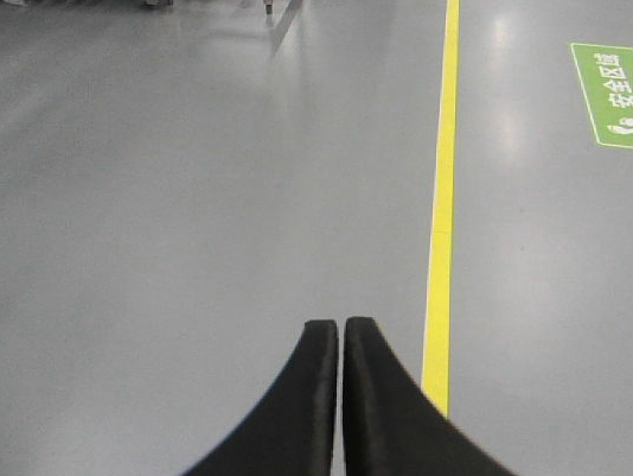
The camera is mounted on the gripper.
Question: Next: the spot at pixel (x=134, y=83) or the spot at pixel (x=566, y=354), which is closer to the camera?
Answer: The spot at pixel (x=566, y=354)

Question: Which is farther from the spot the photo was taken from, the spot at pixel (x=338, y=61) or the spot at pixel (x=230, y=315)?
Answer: The spot at pixel (x=338, y=61)

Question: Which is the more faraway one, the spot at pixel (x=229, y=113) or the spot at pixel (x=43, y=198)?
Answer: The spot at pixel (x=229, y=113)

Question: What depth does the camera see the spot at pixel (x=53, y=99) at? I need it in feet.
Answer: Approx. 6.9 ft

